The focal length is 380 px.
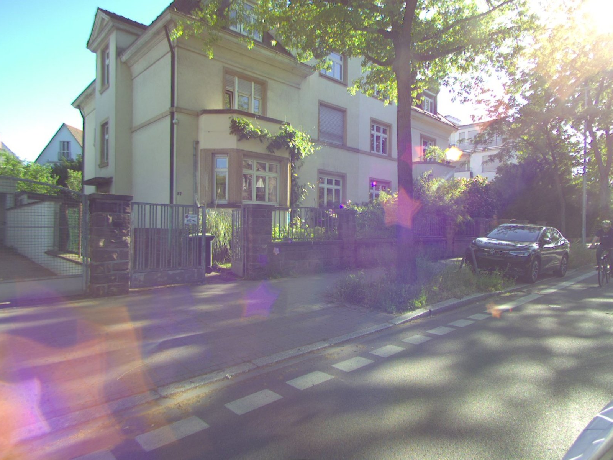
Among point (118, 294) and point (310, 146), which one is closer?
point (118, 294)

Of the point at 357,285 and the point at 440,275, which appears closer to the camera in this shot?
the point at 357,285

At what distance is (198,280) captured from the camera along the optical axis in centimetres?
842

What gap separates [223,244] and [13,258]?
6894 millimetres

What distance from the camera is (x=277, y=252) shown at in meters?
9.73

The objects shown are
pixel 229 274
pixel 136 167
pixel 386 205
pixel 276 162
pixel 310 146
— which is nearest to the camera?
pixel 229 274

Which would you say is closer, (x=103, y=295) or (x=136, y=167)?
(x=103, y=295)

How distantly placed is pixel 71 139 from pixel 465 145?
51.4 m

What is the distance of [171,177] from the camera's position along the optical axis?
13081 millimetres

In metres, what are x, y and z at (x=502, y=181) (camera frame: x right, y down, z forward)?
(14.38, -3.46, 27.99)

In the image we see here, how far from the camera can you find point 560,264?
40.5 feet

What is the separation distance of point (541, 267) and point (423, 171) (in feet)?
42.2

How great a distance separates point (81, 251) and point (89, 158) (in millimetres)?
16987

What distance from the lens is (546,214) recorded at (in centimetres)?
2589

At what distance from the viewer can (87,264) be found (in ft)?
22.6

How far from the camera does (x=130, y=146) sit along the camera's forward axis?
633 inches

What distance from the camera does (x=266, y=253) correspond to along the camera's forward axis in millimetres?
9494

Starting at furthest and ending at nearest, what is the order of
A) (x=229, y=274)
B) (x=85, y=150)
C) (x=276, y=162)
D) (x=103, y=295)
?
1. (x=85, y=150)
2. (x=276, y=162)
3. (x=229, y=274)
4. (x=103, y=295)

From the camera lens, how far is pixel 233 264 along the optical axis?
10291 mm

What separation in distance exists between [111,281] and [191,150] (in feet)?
24.2

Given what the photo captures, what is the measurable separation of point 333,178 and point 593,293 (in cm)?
1194

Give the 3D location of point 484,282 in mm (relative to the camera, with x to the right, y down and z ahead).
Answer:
(4261, 1214, 9191)

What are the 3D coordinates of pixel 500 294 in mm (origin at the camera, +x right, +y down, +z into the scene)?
(4420, 1429, 8743)
